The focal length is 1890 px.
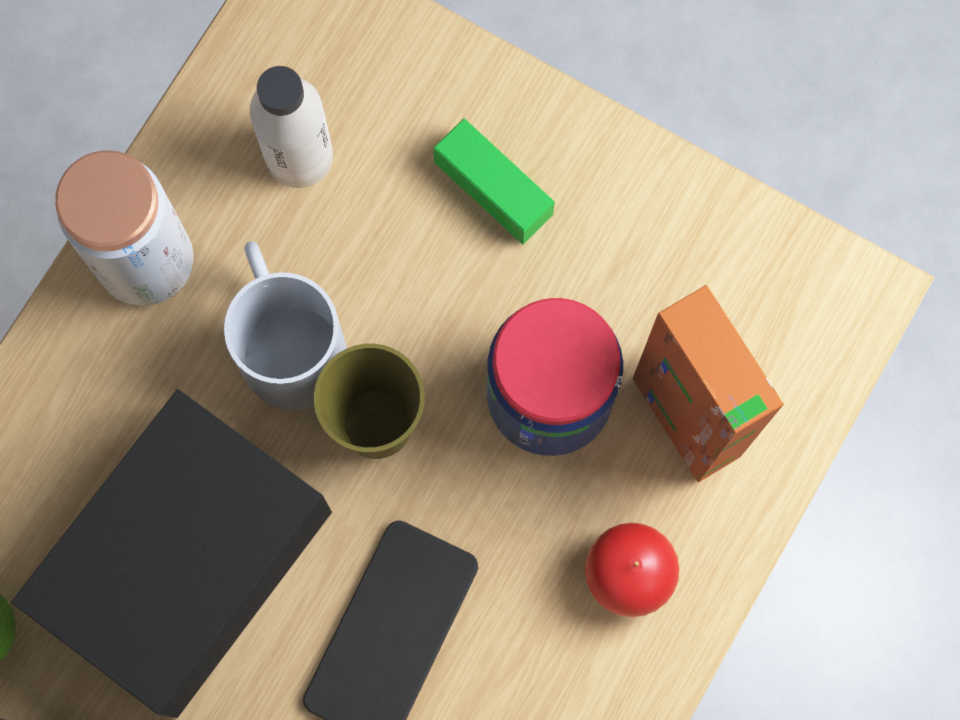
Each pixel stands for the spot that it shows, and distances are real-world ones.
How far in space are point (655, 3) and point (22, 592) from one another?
54.97 inches

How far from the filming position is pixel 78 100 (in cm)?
233.8

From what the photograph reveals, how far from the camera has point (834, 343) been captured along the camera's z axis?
133.7cm

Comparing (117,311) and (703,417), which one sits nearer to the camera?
(703,417)

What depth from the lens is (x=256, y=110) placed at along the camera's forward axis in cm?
125.8

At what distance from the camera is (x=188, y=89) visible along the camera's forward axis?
54.23 inches

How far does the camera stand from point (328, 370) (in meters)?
1.241

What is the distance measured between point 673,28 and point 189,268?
1172 mm

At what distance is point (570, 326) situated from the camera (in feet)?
3.996

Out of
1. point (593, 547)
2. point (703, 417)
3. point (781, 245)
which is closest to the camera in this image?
point (703, 417)

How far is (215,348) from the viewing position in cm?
133.6

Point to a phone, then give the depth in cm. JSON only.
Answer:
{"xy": [392, 627], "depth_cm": 128.5}

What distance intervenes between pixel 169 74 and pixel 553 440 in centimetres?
124.4

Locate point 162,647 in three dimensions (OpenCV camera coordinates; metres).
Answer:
(-0.203, 0.184, 1.206)

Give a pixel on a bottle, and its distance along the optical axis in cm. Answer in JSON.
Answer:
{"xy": [291, 128], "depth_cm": 125.5}

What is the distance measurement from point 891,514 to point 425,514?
1.059 meters

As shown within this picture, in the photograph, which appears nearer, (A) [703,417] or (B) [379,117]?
(A) [703,417]

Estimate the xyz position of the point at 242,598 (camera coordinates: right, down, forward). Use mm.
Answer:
(-153, 153, 1213)

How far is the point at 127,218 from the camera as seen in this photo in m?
1.199
